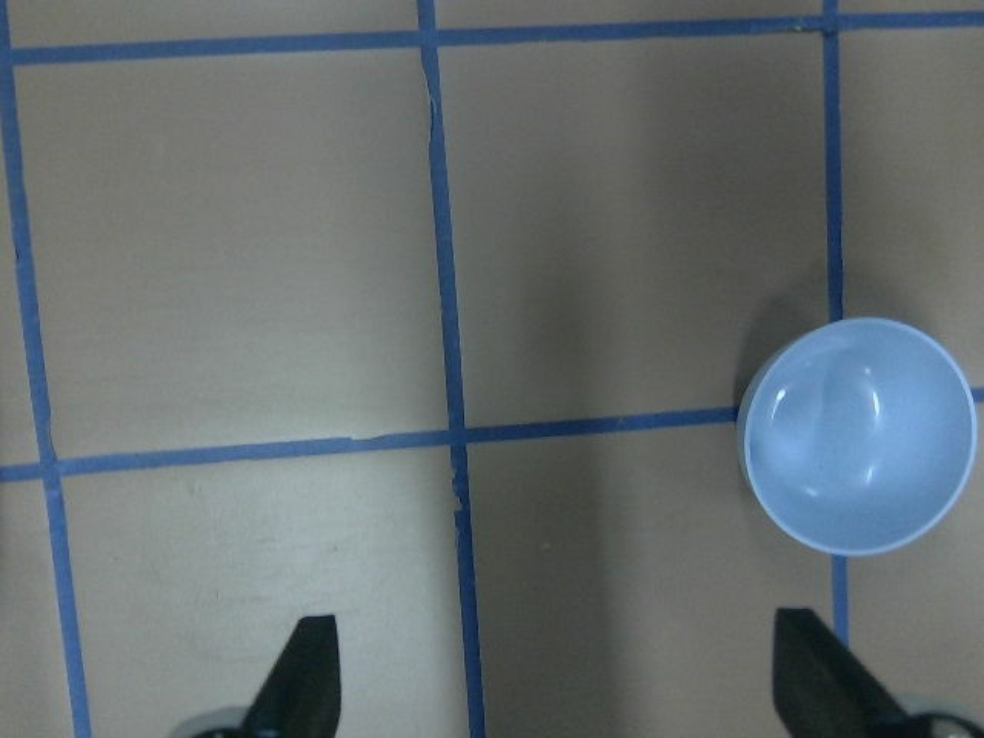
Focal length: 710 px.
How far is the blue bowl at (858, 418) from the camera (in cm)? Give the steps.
Actual span ≈ 13.1 cm
Opposite edges: (802, 339), (919, 534)
Span in pixels = √((919 - 802)² + (534 - 339)²) = 227 px
Depth = focal length × actual span / span in pixels = 710 × 13.1 / 227 = 41.0 cm
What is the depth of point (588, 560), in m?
0.450
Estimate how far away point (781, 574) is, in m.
0.461
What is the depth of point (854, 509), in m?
0.433
